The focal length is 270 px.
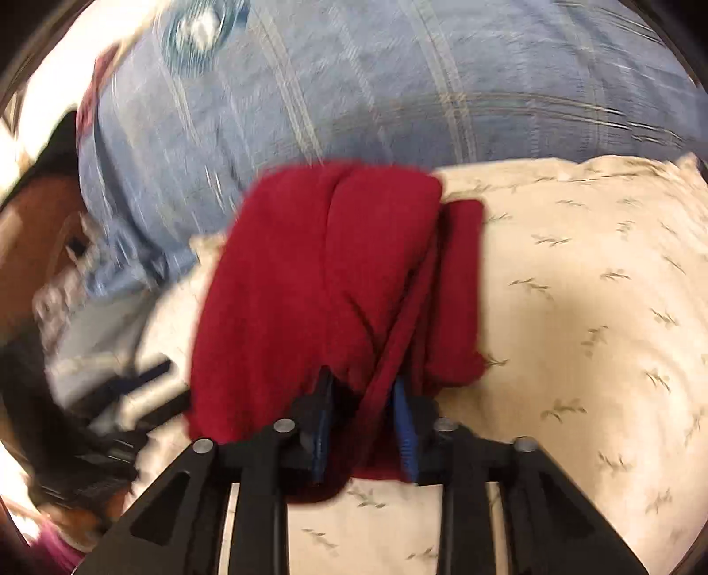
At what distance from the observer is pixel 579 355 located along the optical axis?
0.382ft

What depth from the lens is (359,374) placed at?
0.362ft

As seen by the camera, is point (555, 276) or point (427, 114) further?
point (427, 114)

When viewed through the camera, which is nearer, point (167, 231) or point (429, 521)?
point (429, 521)

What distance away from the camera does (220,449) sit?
0.07 m

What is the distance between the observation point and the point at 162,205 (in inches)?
13.28

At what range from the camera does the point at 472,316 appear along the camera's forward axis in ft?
0.49

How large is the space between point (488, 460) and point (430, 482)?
0.02 meters

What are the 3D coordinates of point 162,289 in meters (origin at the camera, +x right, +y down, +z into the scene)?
(-0.396, -0.027, 0.444)

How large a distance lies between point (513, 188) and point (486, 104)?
0.09 meters

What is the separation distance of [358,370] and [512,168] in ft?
0.81

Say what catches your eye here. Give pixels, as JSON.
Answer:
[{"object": "red garment", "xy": [319, 283]}]

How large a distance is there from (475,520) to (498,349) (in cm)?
11.6

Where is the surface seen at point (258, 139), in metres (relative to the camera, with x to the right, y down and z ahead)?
(-0.116, -0.188, 0.257)

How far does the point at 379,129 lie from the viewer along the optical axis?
0.23m

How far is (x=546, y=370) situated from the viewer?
0.12 meters

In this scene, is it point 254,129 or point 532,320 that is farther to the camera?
point 254,129

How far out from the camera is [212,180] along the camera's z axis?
300 mm
